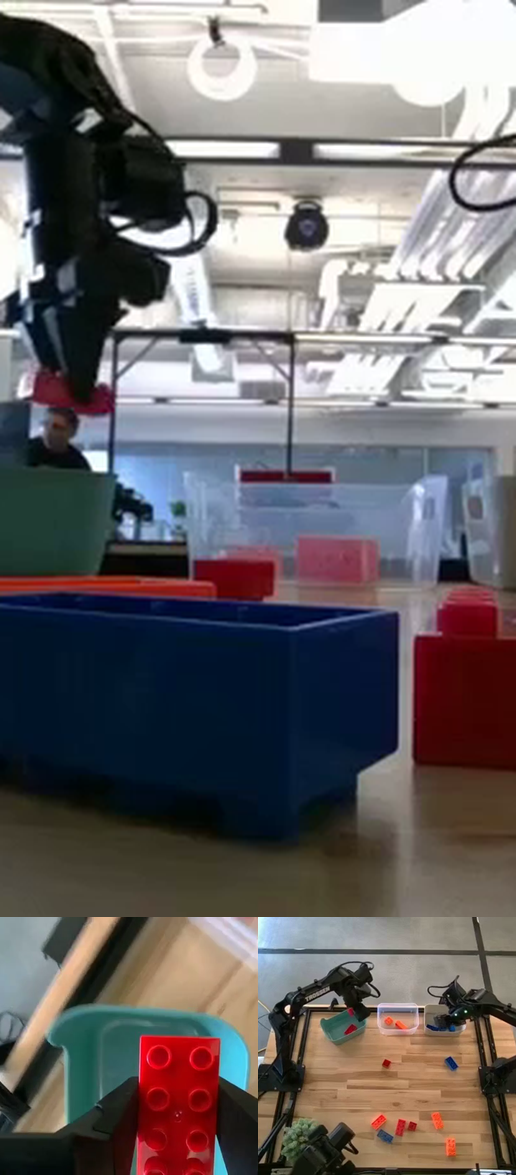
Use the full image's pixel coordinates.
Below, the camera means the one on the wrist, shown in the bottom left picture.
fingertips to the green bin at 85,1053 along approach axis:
12.0 cm
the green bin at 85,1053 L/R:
Left
